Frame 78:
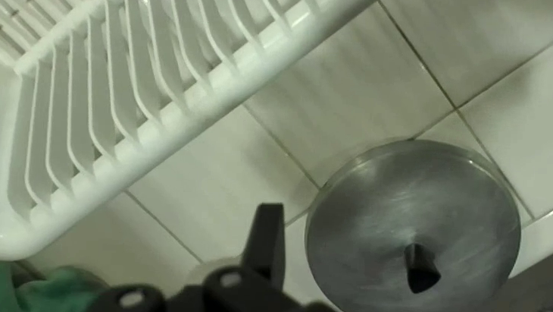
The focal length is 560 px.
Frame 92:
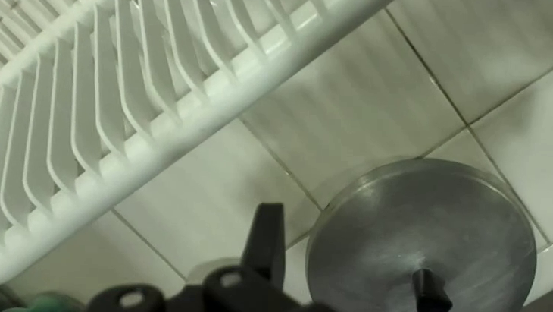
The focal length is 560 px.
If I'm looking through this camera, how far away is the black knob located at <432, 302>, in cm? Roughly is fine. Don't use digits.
Thirty-three centimetres
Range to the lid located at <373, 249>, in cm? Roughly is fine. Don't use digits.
Thirty-five centimetres
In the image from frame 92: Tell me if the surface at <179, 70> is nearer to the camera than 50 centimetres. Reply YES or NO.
YES
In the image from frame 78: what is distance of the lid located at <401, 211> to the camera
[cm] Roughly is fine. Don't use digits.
Thirty-seven centimetres
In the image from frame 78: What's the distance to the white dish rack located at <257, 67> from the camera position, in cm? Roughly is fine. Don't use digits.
Twenty-five centimetres
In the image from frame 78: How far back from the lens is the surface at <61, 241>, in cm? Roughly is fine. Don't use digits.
Forty-four centimetres
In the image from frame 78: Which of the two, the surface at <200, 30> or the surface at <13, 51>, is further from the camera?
The surface at <13, 51>
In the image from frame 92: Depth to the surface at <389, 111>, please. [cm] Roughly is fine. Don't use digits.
Thirty-four centimetres
